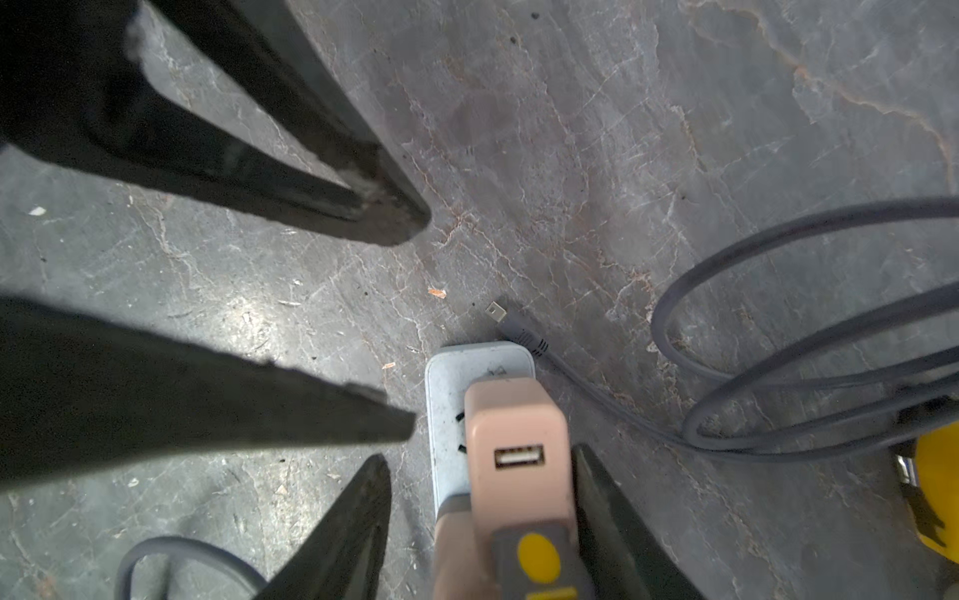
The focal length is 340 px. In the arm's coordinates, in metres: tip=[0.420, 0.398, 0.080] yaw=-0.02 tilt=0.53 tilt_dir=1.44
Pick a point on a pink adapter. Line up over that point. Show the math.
Pink adapter: pixel (513, 415)
Spot straight below the gripper: (474, 482)
Error right in the picture ≈ 0.010 m
Error up in the picture ≈ 0.019 m
Picture right, in the arm's axes = (cos(yaw), sin(yaw)) = (cos(-0.02), sin(-0.02)) = (1.000, -0.020)
Picture up, in the arm's axes = (-sin(yaw), cos(yaw)) = (0.020, 1.000)
Move = error right * picture right + error up * picture up = 0.010 * (1.000, -0.020) + 0.019 * (0.020, 1.000) = (0.010, 0.019) m
New position = tip + move = (0.420, 0.398) + (0.010, 0.019) = (0.430, 0.417) m
Distance to move = sqrt(0.010^2 + 0.019^2) = 0.021 m
Lined up to begin with (within 0.02 m)? 0.021 >= 0.02, so no
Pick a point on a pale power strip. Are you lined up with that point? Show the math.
Pale power strip: pixel (451, 384)
Spot straight below the gripper: (474, 482)
Error right in the picture ≈ -0.007 m
Error up in the picture ≈ 0.019 m
Picture right, in the arm's axes = (cos(yaw), sin(yaw)) = (cos(-0.02), sin(-0.02)) = (1.000, -0.020)
Picture up, in the arm's axes = (-sin(yaw), cos(yaw)) = (0.020, 1.000)
Move = error right * picture right + error up * picture up = -0.007 * (1.000, -0.020) + 0.019 * (0.020, 1.000) = (-0.007, 0.019) m
New position = tip + move = (0.420, 0.398) + (-0.007, 0.019) = (0.413, 0.417) m
Distance to move = sqrt((-0.007)^2 + 0.019^2) = 0.02025 m
Lined up (within 0.02 m)? 0.02025 >= 0.02, so no
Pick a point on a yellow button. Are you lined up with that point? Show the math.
Yellow button: pixel (540, 558)
Spot straight below the gripper: (474, 482)
Error right in the picture ≈ 0.013 m
Error up in the picture ≈ -0.007 m
Picture right, in the arm's axes = (cos(yaw), sin(yaw)) = (cos(-0.02), sin(-0.02)) = (1.000, -0.020)
Picture up, in the arm's axes = (-sin(yaw), cos(yaw)) = (0.020, 1.000)
Move = error right * picture right + error up * picture up = 0.013 * (1.000, -0.020) + (-0.007) * (0.020, 1.000) = (0.013, -0.007) m
New position = tip + move = (0.420, 0.398) + (0.013, -0.007) = (0.433, 0.391) m
Distance to move = sqrt(0.013^2 + (-0.007)^2) = 0.015 m
Lined up (within 0.02 m)? 0.015 < 0.02, so yes
